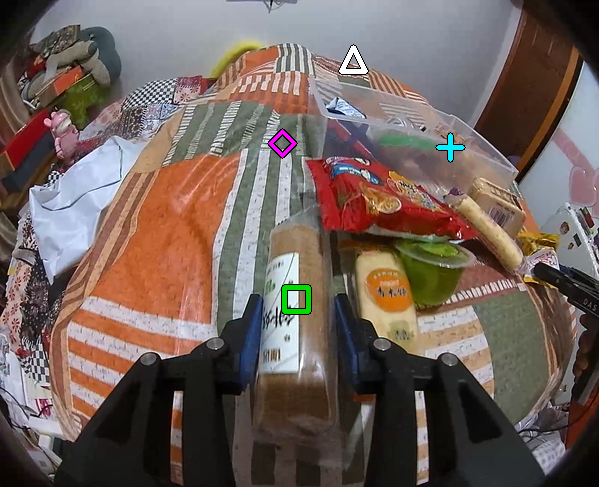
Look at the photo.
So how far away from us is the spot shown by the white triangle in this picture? 1175 millimetres.
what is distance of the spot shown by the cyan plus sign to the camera 165 millimetres.
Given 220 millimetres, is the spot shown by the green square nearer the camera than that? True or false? True.
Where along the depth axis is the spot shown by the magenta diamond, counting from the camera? 240 millimetres.
